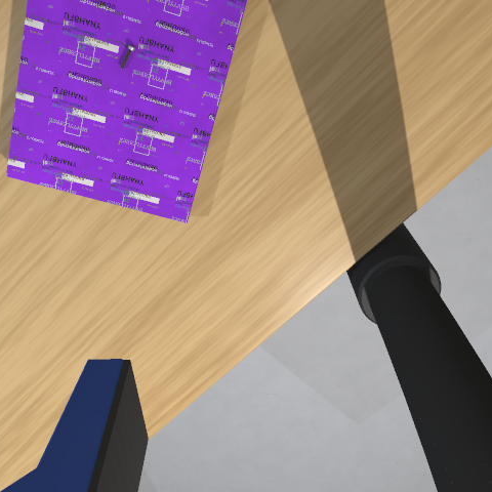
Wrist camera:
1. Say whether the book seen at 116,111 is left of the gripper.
Yes
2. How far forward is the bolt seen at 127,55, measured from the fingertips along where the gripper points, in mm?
412 mm
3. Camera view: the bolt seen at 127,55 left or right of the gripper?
Left
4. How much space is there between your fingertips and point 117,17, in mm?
444 mm
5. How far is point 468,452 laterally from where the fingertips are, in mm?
112 mm right
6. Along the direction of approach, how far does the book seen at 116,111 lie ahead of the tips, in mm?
406 mm
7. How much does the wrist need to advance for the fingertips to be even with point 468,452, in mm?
135 mm
